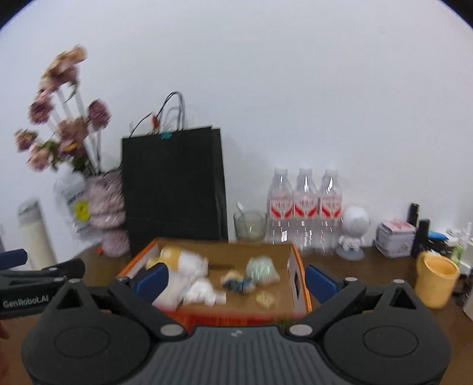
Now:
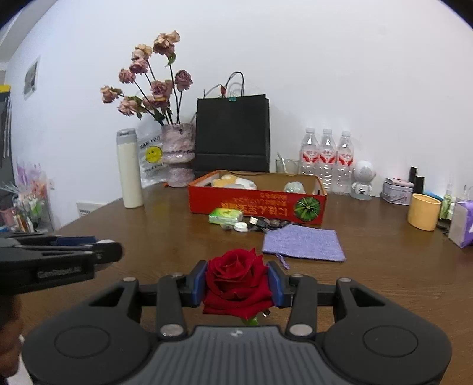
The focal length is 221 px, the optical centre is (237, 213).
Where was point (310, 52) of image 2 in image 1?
[278, 57]
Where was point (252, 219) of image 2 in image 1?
hidden
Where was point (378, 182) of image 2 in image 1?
[371, 230]
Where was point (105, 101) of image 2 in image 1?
[20, 148]
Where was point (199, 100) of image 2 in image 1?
[123, 140]
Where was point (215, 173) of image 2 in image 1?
[153, 245]
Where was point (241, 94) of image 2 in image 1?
[180, 126]
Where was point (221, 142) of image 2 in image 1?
[156, 200]
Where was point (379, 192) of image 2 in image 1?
[372, 240]
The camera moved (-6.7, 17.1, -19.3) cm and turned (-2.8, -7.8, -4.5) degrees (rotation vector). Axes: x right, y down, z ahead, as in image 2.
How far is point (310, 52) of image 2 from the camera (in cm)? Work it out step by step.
In image 1: (278, 57)
Lens distortion: too large to triangulate
Depth by eye ≈ 60.6 cm
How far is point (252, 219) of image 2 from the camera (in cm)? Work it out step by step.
In image 1: hidden, so can't triangulate
Depth by eye ≈ 44.2 cm
